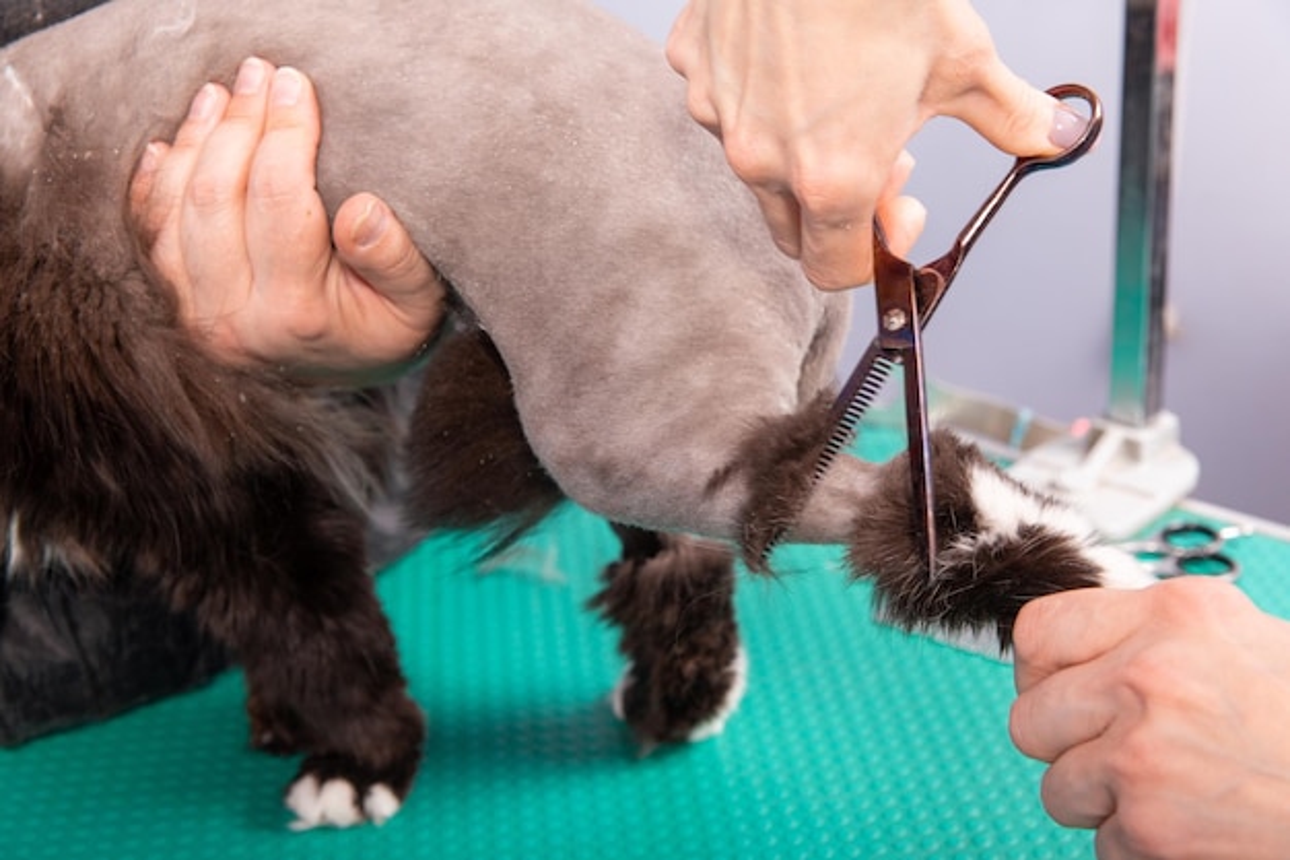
1. Which is closest to the camera between the point at (303, 522) and the thinning shears at (909, 320)?
thinning shears at (909, 320)
2. At what distance from the camera does the point at (479, 430) appear (millimetres)?
885
3. Give the depth of the point at (1167, 673) relative to the camera. (in millimetres)
643
4. Checking: how far is the point at (427, 40) from my camera right now (millimetres)?
828
5. Q: distance between the point at (479, 430) and the thinning shears at (909, 320) (millimetres)?
237
